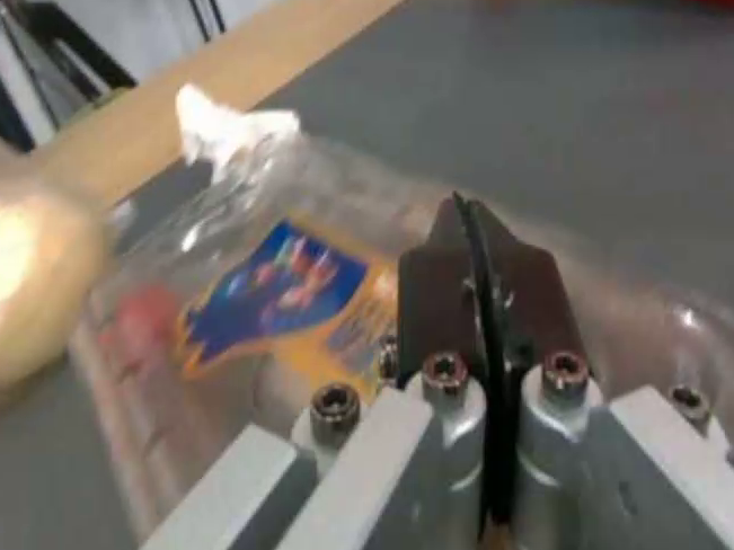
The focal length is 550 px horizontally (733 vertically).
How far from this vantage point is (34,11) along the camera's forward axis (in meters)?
2.066

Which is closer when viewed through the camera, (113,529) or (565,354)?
(565,354)

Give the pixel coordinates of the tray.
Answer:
(271,304)

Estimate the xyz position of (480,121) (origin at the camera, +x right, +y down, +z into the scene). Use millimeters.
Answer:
(58, -58, 270)

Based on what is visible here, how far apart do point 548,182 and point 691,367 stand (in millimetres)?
87

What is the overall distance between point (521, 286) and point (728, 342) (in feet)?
0.256

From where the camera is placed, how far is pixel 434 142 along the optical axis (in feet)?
0.898

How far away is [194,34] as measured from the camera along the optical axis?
115.78 inches

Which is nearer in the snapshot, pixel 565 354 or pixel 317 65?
pixel 565 354

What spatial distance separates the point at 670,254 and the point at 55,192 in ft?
0.866

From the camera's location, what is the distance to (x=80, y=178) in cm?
46.8

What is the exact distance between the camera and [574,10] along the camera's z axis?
12.63 inches

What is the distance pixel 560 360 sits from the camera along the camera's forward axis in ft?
0.290

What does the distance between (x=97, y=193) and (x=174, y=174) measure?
0.278ft

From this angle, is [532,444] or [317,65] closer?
[532,444]

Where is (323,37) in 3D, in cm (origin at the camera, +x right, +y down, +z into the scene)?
(-3.8, -15.8, 48.4)

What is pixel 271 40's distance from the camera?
1.805 feet

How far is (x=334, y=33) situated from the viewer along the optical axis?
47.8 centimetres
